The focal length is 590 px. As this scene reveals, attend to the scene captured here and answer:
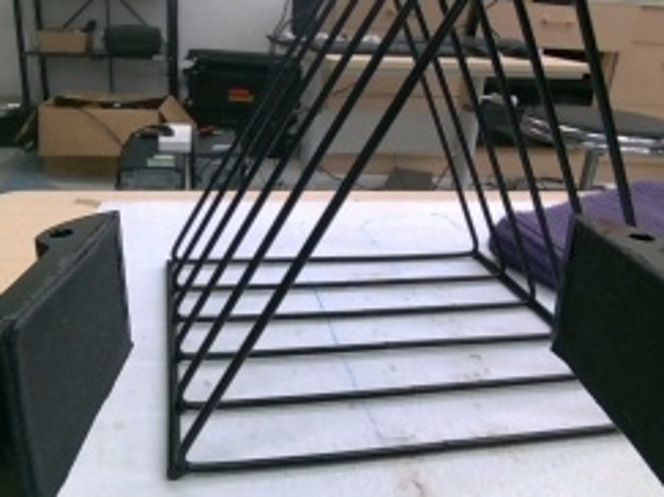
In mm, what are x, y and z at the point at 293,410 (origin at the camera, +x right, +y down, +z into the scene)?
(-15, 62, 228)

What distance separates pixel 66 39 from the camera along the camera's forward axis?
2.550m

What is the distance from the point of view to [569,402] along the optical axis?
25.0 cm

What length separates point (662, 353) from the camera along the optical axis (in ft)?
0.275

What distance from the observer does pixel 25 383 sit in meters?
0.065

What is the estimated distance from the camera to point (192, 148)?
1.625m

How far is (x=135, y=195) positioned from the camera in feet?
1.609

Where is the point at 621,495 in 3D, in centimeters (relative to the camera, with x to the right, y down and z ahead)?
(9.4, 8.1, 20.6)

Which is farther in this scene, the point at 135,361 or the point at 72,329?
the point at 135,361

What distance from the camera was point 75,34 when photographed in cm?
256.0

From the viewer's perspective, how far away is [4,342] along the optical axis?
0.062 m

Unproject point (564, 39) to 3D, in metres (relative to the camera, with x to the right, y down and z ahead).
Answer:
(0.980, -0.890, 2.551)

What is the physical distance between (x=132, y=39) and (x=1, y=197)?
2.461m

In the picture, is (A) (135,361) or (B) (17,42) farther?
(B) (17,42)

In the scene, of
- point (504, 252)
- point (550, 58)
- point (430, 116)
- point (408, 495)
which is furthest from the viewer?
point (430, 116)

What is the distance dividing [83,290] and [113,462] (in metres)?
0.135

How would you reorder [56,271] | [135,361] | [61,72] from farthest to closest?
1. [61,72]
2. [135,361]
3. [56,271]

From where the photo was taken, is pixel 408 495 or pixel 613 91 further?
pixel 613 91

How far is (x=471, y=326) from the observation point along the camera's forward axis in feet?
0.982

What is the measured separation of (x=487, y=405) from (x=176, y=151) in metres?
1.423

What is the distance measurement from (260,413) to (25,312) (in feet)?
0.552

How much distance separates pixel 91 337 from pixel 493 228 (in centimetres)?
28.6

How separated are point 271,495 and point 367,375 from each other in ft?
0.249
